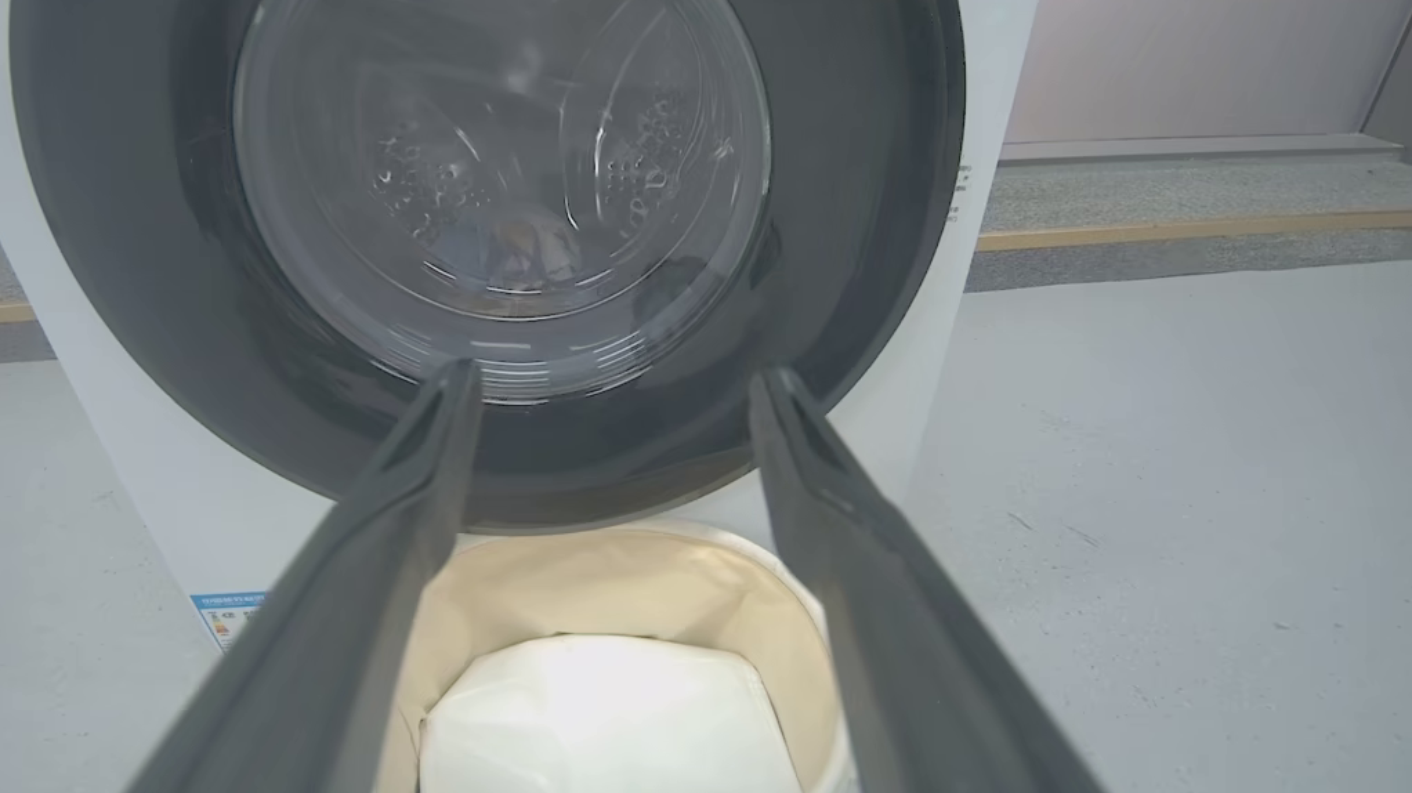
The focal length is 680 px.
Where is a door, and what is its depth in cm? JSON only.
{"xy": [488, 115], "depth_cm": 38.1}
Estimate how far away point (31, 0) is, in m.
0.268
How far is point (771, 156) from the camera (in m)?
0.367
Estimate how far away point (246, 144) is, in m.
0.348
